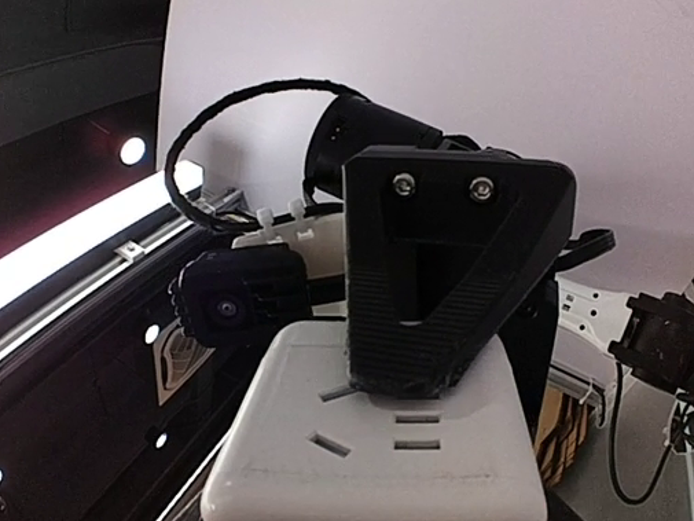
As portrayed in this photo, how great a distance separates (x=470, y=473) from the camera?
0.067 meters

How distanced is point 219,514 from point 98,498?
4391 mm

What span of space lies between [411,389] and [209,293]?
0.387 ft

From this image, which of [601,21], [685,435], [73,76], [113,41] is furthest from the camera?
[113,41]

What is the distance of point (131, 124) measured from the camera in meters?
3.032

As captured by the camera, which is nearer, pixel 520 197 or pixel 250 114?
pixel 520 197

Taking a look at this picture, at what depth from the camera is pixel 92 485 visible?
326.0cm

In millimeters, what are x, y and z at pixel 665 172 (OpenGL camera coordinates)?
(413, 114, -504)

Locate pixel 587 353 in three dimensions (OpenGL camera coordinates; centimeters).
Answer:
(37.4, -14.7, -65.6)

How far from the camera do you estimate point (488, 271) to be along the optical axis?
0.318 feet

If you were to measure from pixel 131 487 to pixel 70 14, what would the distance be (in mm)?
3751

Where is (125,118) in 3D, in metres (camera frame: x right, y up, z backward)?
(-1.583, 0.998, -2.986)

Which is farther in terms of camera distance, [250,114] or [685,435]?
[250,114]

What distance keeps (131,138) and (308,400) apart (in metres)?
2.962

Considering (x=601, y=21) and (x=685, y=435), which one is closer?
(x=685, y=435)

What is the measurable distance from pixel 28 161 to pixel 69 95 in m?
0.485

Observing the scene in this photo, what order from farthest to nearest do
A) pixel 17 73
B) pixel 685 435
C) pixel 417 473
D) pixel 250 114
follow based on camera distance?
pixel 17 73, pixel 250 114, pixel 685 435, pixel 417 473

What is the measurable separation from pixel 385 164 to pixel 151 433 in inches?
177.41

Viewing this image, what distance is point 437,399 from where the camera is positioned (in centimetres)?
8.3

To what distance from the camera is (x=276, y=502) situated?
65 mm

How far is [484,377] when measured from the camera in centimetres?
8.9

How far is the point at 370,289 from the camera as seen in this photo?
0.326 feet

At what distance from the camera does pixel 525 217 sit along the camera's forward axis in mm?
107
